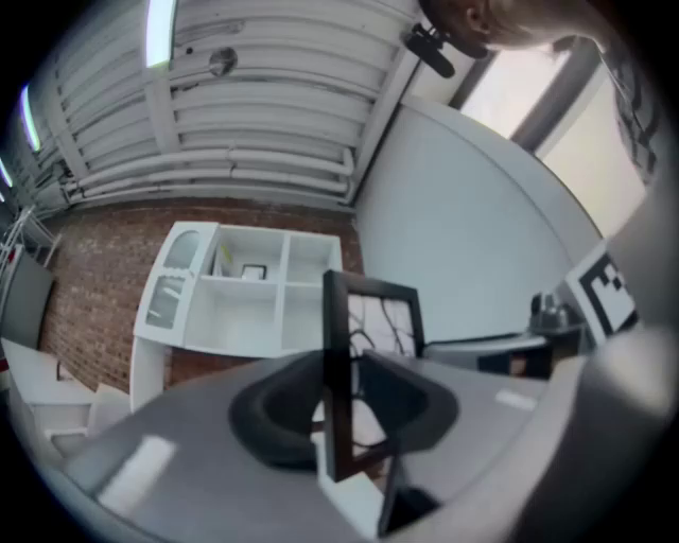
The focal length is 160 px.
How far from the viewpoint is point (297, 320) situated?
866mm

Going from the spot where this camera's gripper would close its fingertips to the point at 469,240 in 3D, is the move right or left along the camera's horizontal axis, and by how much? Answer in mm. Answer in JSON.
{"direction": "right", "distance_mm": 492}

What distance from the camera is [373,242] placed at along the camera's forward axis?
3.951 ft

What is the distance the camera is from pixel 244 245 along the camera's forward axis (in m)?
0.88

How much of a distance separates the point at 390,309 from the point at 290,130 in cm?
151.0

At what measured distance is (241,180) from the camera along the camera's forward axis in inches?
44.64

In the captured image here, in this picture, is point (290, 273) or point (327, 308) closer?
point (327, 308)

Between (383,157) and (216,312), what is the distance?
1596mm

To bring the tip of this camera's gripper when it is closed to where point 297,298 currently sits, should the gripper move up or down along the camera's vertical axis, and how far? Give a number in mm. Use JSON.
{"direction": "down", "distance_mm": 98}

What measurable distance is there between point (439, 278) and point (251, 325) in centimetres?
96.6

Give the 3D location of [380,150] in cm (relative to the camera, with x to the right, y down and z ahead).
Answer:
(33.9, -105.3, 116.9)

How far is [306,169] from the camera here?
1190 mm

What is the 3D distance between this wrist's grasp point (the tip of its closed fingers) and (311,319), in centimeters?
83.2

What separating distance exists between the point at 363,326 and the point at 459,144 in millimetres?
900

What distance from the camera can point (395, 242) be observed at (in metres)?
0.97

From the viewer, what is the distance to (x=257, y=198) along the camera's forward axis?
130.5cm

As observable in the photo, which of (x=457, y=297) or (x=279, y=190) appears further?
(x=279, y=190)

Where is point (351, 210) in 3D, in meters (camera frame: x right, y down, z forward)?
(0.111, -0.640, 1.608)

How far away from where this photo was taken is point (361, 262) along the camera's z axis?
4.264 ft

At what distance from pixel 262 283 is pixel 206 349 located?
406 millimetres

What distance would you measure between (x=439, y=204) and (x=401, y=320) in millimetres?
758

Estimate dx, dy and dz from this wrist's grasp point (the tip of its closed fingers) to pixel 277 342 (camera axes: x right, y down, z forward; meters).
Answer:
(-0.258, 0.224, 0.466)

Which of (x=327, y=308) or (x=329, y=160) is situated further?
(x=329, y=160)

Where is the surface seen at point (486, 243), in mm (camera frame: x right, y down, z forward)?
(524, -102, 457)

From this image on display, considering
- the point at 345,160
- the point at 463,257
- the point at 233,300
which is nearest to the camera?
the point at 463,257

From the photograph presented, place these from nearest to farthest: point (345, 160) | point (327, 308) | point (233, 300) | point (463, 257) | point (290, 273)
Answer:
point (327, 308) → point (463, 257) → point (233, 300) → point (290, 273) → point (345, 160)

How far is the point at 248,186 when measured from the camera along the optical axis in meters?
1.16
